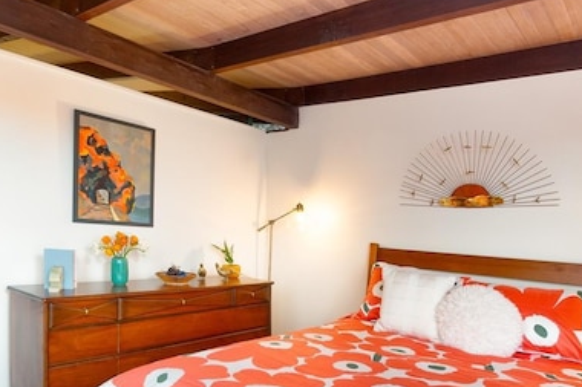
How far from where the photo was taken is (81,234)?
3.25m

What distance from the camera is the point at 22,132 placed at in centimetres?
297

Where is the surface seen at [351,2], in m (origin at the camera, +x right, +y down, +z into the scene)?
(0.33, -1.02, 2.47)

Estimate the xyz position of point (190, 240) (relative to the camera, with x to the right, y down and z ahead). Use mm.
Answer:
(-851, 411, 3909)

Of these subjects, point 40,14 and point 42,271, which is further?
point 42,271

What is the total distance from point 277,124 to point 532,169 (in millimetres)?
2196

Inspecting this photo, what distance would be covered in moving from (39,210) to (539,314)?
3107mm

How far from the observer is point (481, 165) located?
3134 millimetres

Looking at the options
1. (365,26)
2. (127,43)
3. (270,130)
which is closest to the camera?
(365,26)

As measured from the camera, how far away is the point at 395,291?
2.75 meters

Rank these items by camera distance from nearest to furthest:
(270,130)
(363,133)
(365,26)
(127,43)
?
(365,26) < (127,43) < (363,133) < (270,130)

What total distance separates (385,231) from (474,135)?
982mm

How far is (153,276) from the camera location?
11.9 feet

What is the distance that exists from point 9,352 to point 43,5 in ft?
6.81

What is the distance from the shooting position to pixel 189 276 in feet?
11.1

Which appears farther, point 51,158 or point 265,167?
point 265,167

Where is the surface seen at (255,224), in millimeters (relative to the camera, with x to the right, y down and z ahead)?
(-344, 305, 4447)

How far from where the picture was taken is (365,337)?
2553 mm

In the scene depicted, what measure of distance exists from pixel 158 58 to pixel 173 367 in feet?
6.88

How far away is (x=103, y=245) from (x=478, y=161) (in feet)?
8.83

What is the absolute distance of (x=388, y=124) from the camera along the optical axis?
3618mm

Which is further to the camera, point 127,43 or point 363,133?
point 363,133

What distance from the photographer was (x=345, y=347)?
2.30 m
